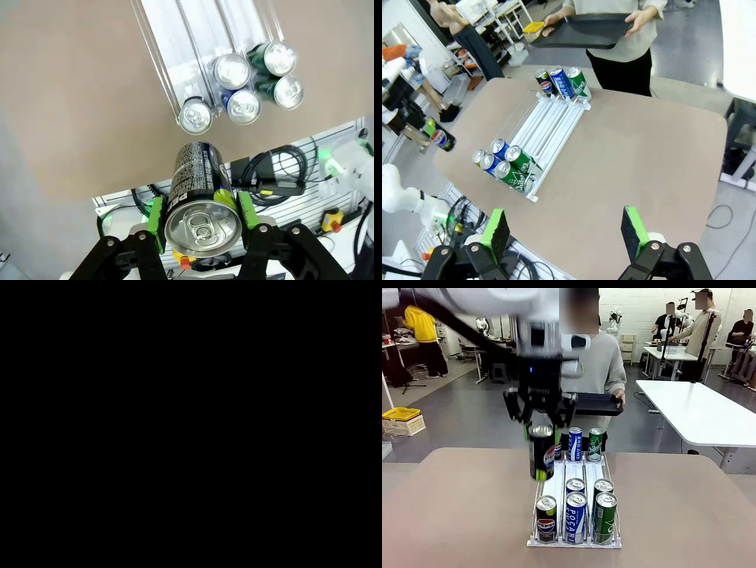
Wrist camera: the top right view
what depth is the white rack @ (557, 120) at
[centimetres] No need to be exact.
The depth is 76 cm.
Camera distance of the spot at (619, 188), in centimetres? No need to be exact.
55 cm, roughly.
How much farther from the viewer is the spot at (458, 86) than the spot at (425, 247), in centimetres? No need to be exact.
Approximately 215 cm.
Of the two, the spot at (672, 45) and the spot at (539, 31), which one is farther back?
The spot at (539, 31) is more distant.
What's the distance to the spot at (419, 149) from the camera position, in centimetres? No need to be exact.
Its depth is about 289 cm.
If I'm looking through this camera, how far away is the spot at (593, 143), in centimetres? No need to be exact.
Roughly 66 cm from the viewpoint.
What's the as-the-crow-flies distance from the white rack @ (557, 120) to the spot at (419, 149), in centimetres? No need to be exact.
That's roughly 323 cm.
